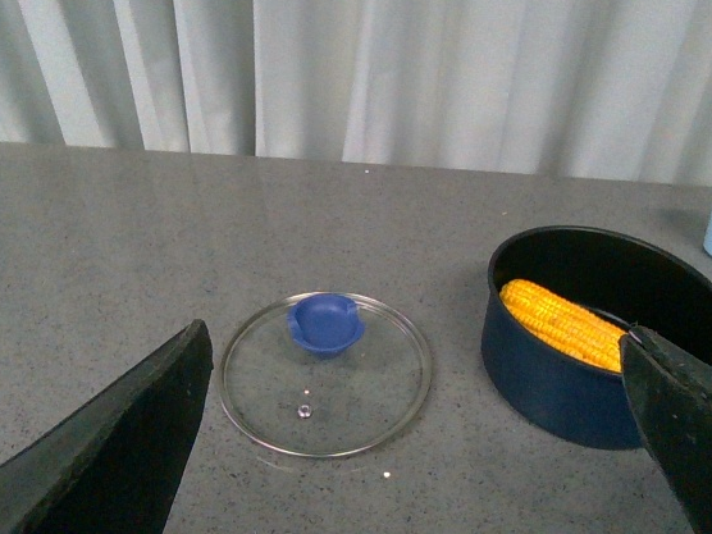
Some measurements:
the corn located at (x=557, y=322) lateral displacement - 13.8 centimeters to the right.
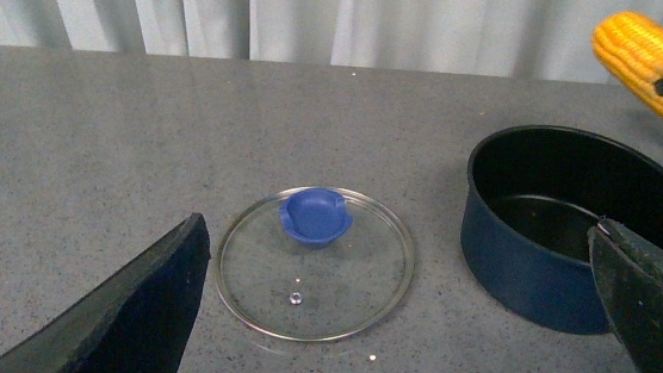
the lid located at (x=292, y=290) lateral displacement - 5.5 centimeters to the left.
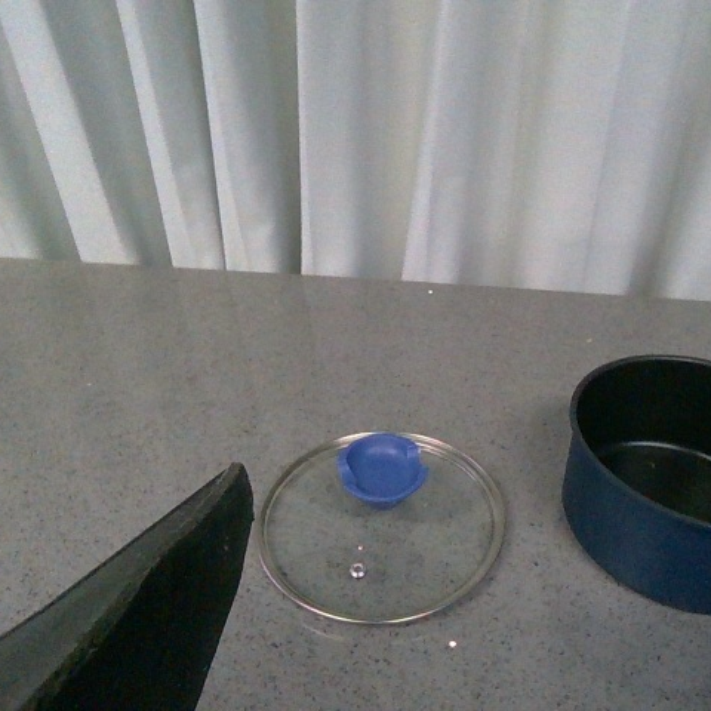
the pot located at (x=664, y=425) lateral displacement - 17.7 centimeters to the right.
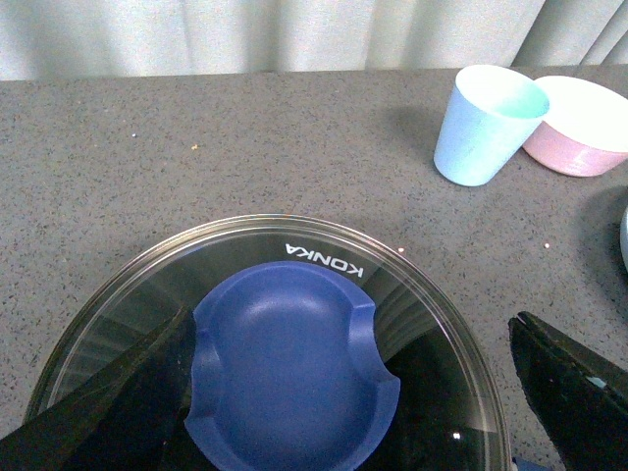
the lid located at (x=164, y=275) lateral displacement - 7.3 centimeters to the left.
